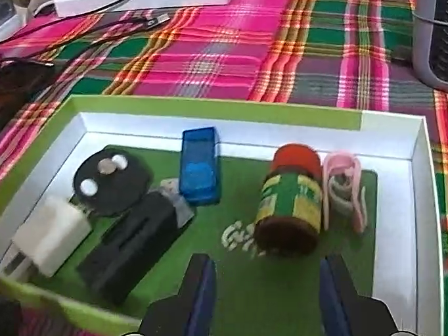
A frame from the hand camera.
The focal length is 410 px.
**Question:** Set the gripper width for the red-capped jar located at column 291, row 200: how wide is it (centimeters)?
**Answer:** Around 3.2 centimeters, I'd say.

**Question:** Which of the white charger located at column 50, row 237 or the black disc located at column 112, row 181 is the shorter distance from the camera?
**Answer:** The white charger is the nearer one.

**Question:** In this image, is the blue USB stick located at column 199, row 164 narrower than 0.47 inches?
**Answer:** No.

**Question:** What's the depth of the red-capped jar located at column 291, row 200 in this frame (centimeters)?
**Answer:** Roughly 18.9 centimeters.

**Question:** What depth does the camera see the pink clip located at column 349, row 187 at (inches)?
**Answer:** Depth: 8.4 inches.

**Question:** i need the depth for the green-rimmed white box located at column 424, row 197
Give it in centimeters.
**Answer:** Estimated at 20.0 centimeters.

